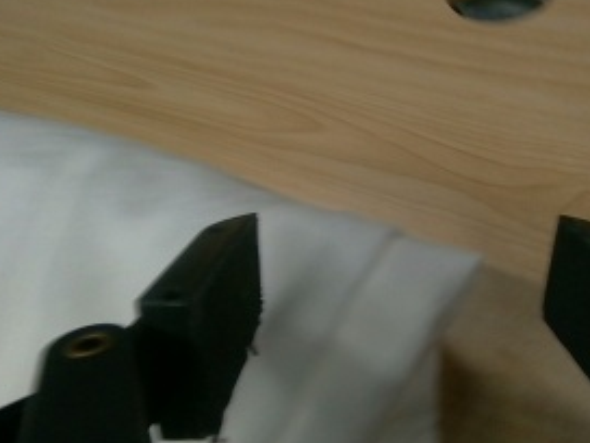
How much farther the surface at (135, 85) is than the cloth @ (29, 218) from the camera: 1.4 in.
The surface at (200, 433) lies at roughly 3.0 in from the camera.
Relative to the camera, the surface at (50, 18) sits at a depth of 11.7 in.
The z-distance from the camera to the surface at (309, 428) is 4.8 in.
